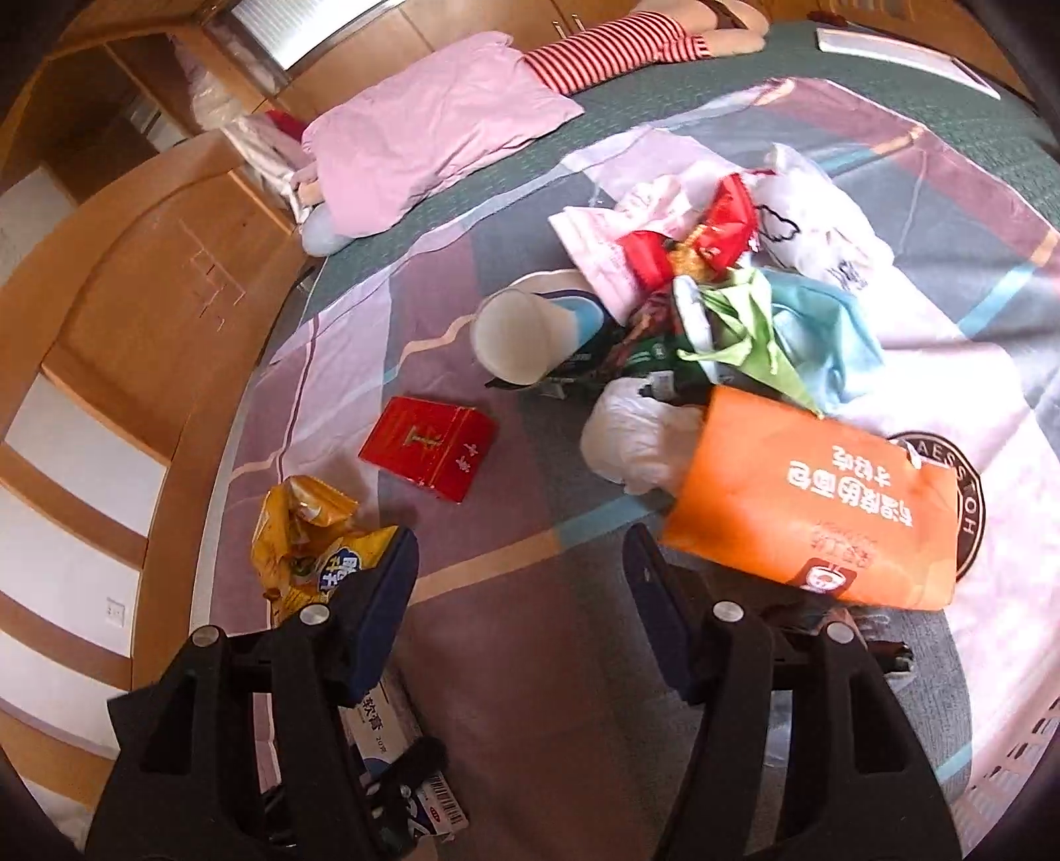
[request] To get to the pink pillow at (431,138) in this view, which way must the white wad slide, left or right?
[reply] left
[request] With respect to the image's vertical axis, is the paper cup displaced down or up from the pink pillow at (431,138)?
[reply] down
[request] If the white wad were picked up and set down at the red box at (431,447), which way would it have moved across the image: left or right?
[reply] left
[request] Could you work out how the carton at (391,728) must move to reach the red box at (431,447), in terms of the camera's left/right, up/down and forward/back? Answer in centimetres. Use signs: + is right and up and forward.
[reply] +1.2, +14.6, +8.4
